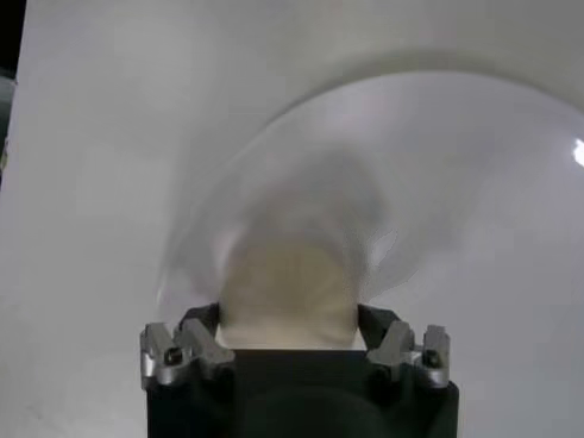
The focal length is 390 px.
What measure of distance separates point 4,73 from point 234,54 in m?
0.678

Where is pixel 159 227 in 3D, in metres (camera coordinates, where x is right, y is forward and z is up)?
(-0.084, 0.242, -0.006)

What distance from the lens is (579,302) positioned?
246mm

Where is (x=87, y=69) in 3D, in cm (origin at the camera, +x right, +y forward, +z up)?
(-13.1, 24.1, 9.6)

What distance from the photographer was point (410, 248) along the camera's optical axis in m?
0.243

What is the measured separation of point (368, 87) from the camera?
217 mm

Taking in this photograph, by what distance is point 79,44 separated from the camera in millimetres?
241

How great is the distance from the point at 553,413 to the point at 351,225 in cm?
17.1

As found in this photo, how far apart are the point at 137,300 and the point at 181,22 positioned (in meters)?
0.179

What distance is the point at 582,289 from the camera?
246 mm

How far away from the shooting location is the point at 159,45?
0.242m

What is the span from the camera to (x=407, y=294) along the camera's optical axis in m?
0.244

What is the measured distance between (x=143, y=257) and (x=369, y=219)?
0.470ft

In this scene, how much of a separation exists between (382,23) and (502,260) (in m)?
0.163

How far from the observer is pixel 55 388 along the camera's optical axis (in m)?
0.240

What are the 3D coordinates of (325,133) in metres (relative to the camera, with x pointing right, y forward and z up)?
(0.019, 0.224, 0.049)

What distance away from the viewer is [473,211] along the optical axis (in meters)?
0.240

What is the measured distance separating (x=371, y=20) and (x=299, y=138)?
93 millimetres
